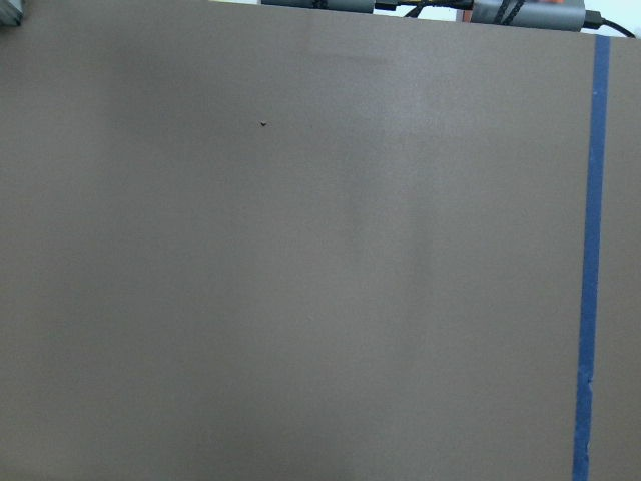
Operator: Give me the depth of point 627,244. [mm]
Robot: Around 297mm.
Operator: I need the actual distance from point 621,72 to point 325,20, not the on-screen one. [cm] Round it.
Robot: Approximately 20cm.
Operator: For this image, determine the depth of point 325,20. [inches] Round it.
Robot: About 12in.
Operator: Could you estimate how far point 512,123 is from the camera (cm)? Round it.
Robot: The depth is 30cm.
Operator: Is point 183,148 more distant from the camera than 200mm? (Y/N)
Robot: Y.
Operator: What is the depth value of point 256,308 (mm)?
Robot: Approximately 288mm.
